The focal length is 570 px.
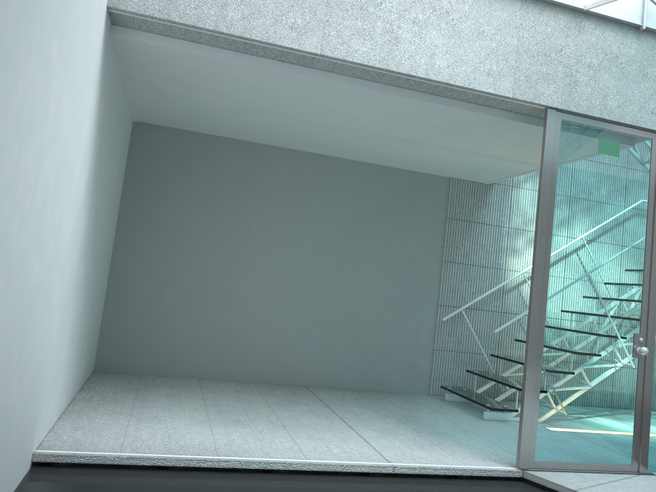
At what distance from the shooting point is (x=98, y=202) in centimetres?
336

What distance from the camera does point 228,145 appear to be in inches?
189

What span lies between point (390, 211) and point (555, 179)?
2.00 metres

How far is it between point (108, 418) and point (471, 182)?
3691mm

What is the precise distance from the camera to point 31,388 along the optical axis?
2.25 m

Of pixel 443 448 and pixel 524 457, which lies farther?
pixel 443 448

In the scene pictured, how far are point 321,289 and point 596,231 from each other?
7.63 feet

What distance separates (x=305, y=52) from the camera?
115 inches

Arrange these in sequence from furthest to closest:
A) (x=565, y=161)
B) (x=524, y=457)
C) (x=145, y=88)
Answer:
(x=145, y=88) > (x=565, y=161) > (x=524, y=457)

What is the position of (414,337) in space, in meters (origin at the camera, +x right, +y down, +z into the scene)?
(0.78, 1.01, 5.12)

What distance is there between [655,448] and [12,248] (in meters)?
3.54

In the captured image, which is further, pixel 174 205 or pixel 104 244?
pixel 174 205

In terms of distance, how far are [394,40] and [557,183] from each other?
1.25 metres

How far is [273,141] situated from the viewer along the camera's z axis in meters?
4.75

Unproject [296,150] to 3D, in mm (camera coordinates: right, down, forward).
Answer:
(-271, -663, 4944)

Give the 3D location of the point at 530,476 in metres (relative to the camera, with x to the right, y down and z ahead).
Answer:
(1.09, 1.35, 3.05)

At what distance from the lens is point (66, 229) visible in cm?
250

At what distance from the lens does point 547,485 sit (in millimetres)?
2966

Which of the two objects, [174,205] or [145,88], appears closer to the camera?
[145,88]

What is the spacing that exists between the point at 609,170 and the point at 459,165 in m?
1.53

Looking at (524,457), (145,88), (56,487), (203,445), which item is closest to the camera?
(56,487)

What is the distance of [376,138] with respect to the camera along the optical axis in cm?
425

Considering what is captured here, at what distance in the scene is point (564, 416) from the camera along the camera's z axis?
3210mm
